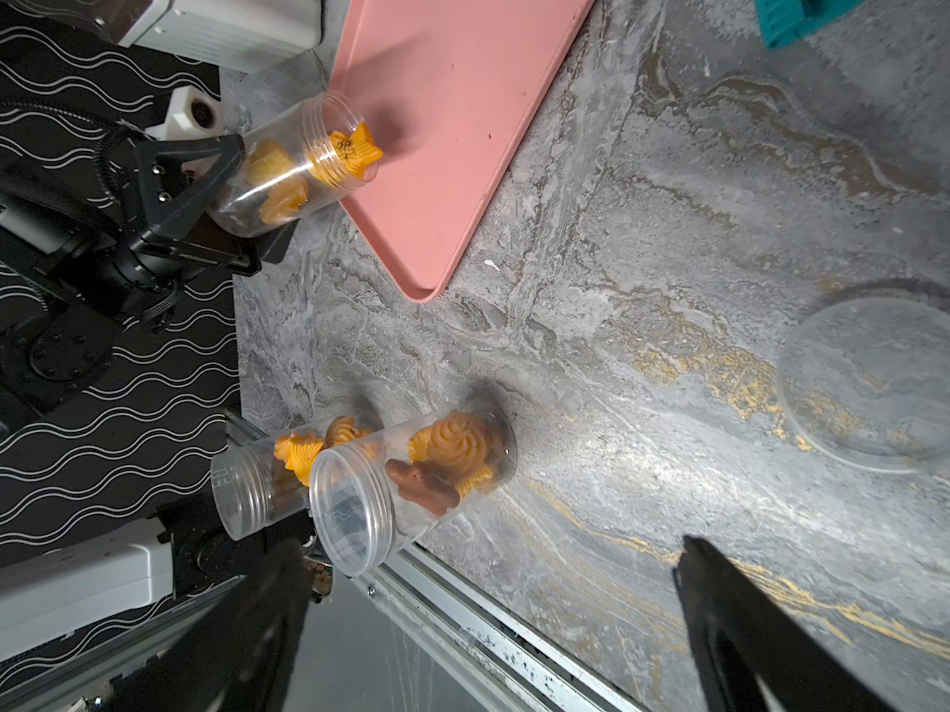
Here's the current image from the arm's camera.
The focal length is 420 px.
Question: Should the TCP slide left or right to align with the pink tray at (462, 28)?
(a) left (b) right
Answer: (a) left

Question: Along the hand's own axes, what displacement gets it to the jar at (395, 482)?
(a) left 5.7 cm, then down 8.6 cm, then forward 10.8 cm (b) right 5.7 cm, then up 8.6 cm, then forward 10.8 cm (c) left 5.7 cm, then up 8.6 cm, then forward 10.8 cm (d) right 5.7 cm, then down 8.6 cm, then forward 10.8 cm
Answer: (a) left 5.7 cm, then down 8.6 cm, then forward 10.8 cm

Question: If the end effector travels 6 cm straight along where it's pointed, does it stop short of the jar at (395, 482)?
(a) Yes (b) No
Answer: (a) Yes

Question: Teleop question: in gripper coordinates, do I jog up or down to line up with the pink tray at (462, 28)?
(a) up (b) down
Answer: (a) up

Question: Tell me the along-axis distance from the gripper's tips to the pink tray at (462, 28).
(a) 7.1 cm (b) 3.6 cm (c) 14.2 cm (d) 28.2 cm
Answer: (d) 28.2 cm

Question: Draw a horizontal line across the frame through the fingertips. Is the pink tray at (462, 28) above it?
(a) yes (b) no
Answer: (a) yes

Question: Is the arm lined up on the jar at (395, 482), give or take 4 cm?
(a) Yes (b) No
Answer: (b) No

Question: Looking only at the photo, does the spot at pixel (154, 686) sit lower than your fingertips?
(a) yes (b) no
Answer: (a) yes

